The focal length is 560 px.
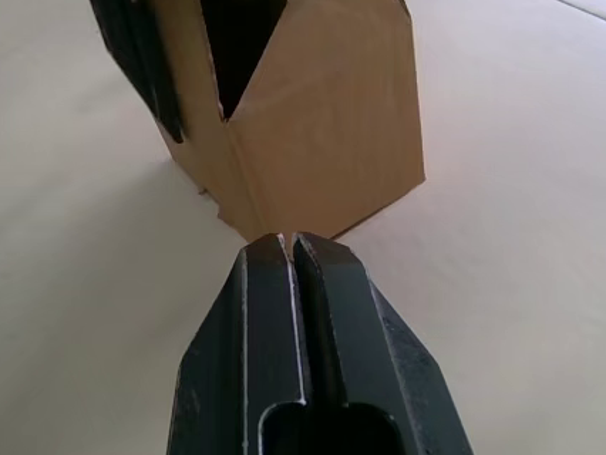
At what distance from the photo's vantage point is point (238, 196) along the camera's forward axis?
18.7 centimetres

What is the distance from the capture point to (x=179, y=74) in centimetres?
16.8

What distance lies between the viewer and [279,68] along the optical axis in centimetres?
15.4

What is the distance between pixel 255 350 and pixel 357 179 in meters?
0.140

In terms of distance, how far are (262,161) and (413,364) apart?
110 millimetres

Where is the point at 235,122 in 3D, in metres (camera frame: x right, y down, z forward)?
(-0.020, -0.030, 0.157)

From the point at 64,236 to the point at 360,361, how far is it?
0.653ft

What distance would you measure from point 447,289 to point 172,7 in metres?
0.127

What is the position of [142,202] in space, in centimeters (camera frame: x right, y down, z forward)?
(-7.0, -1.1, 23.6)

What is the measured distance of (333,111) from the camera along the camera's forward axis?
0.173m

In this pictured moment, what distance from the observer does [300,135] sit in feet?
0.561

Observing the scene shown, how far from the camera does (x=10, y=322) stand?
0.208 m

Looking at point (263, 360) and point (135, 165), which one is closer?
point (263, 360)

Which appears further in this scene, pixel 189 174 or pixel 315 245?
pixel 189 174

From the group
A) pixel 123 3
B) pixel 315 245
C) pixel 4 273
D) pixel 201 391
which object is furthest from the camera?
pixel 4 273

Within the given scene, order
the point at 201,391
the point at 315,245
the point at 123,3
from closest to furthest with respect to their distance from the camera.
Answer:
the point at 201,391
the point at 315,245
the point at 123,3

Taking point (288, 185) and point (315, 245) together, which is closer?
point (315, 245)

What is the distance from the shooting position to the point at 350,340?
0.066 meters

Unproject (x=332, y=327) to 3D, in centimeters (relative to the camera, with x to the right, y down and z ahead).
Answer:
(0.3, 1.2, 6.8)

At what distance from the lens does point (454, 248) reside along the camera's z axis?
0.673ft

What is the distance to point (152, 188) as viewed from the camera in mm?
240

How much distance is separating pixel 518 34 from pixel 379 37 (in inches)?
5.65
